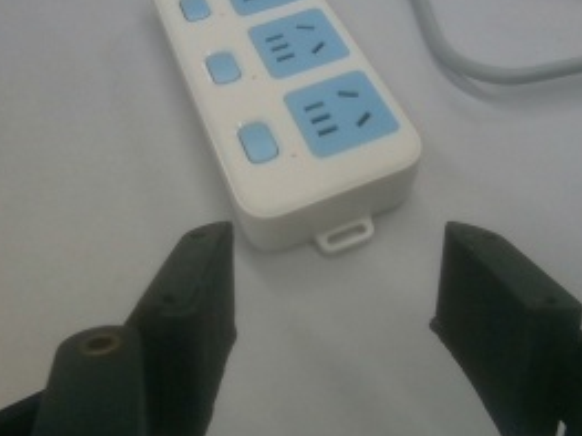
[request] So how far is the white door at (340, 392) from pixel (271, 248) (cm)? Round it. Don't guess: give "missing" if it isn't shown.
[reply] missing
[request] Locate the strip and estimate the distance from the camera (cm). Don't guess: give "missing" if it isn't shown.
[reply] (288, 94), 19cm
